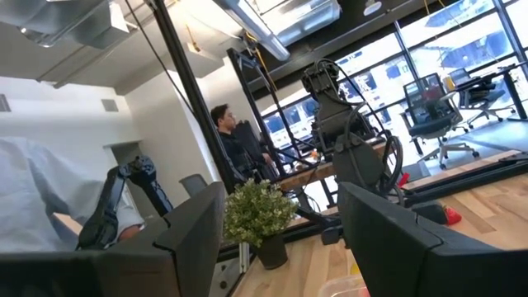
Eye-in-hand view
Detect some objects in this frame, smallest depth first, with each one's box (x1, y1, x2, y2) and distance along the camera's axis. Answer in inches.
1. green potted plant: [224, 179, 297, 270], 24.5 in
2. black office chair: [179, 174, 208, 197], 109.4 in
3. black office chair: [402, 73, 478, 169], 139.3 in
4. clear plastic container: [262, 0, 341, 45], 146.2 in
5. black office chair: [449, 68, 515, 129], 159.4 in

